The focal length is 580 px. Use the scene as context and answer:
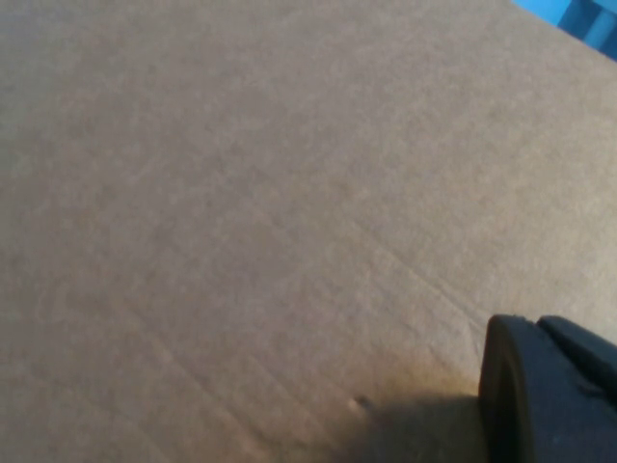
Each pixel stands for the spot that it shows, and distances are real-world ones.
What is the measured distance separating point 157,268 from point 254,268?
1.21 inches

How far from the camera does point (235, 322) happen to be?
7.02 inches

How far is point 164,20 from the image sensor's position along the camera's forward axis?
0.904 feet

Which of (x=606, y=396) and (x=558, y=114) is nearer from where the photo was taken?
(x=606, y=396)

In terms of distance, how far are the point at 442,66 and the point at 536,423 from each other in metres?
0.25

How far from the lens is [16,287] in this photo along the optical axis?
171mm

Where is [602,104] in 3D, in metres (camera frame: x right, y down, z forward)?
(0.157, -0.070, 0.308)

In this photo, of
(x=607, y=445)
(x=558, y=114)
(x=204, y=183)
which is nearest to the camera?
(x=607, y=445)

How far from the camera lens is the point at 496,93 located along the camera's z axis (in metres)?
0.29

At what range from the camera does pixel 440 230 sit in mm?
223

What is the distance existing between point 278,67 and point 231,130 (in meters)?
0.05

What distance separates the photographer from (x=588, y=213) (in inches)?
9.76

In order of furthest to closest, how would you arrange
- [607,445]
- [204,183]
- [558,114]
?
1. [558,114]
2. [204,183]
3. [607,445]

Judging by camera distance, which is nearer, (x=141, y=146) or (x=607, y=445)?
(x=607, y=445)

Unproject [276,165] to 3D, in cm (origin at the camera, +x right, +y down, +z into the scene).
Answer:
(-1.0, -2.9, 22.7)

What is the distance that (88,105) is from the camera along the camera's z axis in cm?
22.6

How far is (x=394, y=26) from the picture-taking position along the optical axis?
318 mm

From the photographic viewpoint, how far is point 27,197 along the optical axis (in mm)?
192

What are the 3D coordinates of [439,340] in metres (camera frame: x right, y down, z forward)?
(0.045, 0.033, 0.191)

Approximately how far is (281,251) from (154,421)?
0.07m

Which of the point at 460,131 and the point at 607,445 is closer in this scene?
the point at 607,445

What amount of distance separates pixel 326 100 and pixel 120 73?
0.288ft

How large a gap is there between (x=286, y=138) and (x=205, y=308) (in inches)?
3.52
